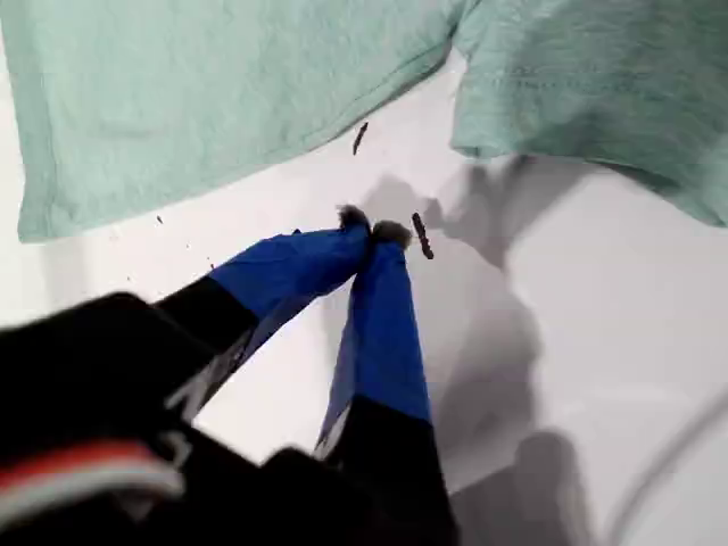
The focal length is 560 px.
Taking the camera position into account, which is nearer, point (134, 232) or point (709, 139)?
point (709, 139)

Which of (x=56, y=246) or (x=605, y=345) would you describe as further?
(x=56, y=246)

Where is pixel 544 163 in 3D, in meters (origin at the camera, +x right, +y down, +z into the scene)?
(0.052, -0.032, 0.160)

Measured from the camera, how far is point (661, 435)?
16.0 centimetres

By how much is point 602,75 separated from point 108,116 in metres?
0.187

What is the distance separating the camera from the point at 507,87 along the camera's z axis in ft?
0.511

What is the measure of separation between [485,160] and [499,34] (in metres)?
0.034

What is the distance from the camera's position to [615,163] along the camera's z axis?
0.489 ft

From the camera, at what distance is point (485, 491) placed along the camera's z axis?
18.9cm

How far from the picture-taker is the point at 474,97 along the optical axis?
0.161 metres

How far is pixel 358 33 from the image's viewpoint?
0.177 m

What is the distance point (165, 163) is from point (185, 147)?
1.3 cm

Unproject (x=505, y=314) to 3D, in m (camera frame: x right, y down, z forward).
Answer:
(0.045, 0.013, 0.173)

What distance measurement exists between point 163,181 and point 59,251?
0.253 feet

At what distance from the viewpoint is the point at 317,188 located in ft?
0.641

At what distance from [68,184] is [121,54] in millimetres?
65

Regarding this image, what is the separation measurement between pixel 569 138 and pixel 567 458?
9.7 centimetres

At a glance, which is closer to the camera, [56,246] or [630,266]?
[630,266]

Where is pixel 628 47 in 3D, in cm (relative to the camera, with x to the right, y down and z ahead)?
(6.7, -5.7, 14.2)

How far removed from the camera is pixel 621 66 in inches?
5.66

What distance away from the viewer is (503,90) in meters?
0.157
